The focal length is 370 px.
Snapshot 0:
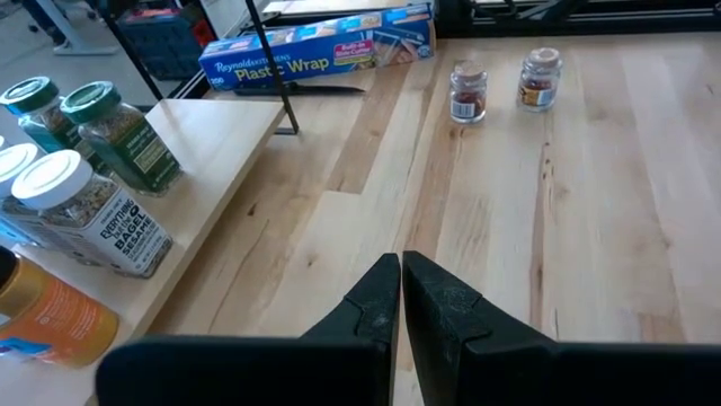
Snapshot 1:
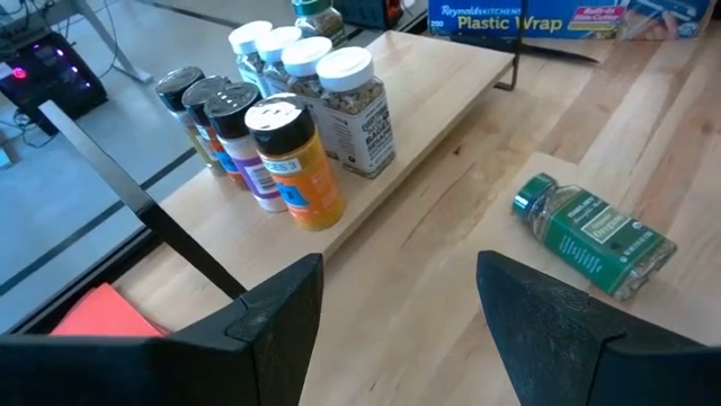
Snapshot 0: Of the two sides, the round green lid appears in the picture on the left.
